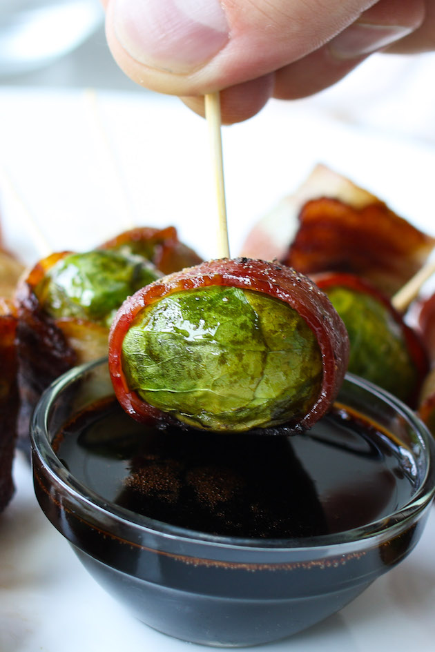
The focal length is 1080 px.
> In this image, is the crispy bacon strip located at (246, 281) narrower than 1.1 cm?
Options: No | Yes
No
